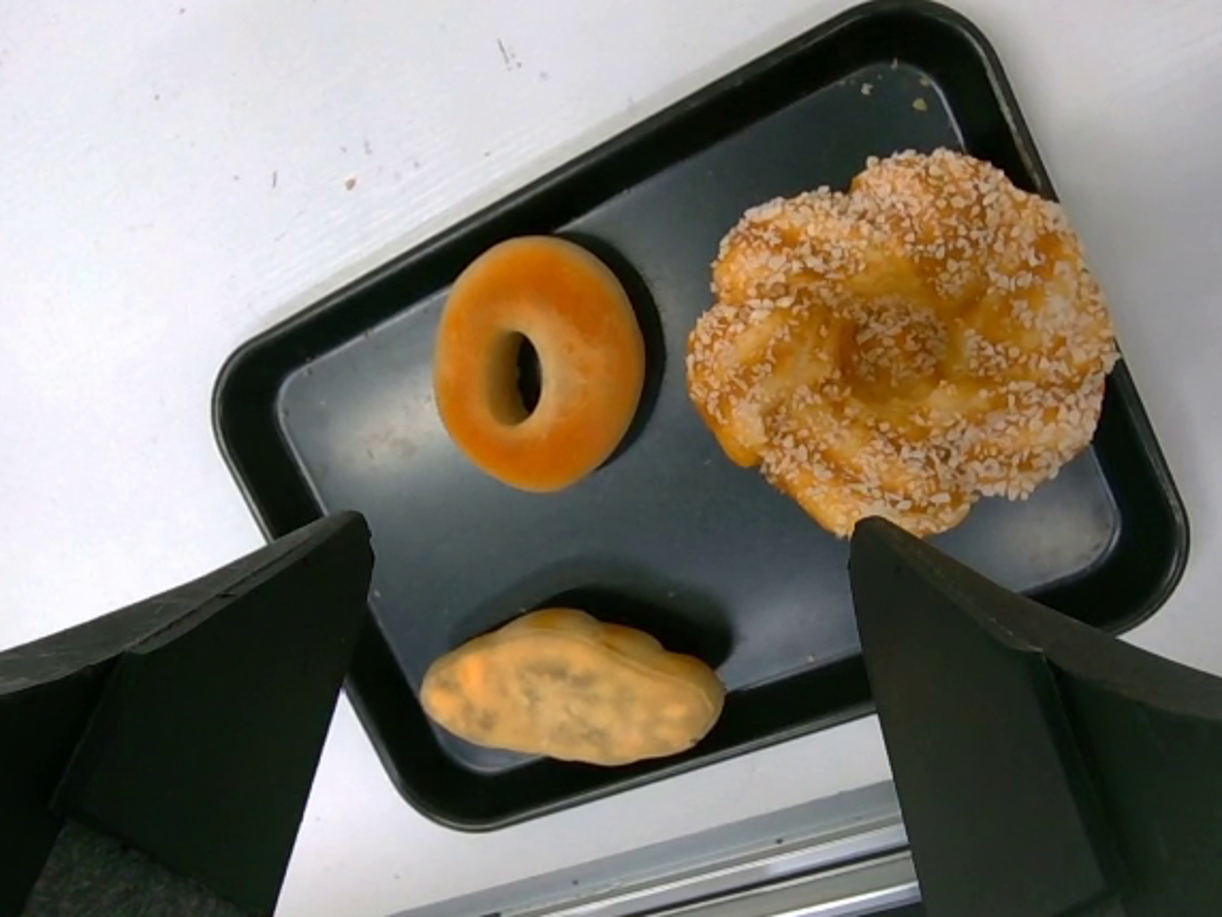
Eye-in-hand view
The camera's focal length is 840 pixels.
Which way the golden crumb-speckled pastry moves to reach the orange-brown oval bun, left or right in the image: left.
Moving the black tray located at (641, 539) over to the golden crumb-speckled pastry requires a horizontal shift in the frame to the right.
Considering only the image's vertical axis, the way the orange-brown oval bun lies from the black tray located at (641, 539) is down.
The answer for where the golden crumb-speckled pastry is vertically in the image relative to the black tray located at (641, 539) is up.
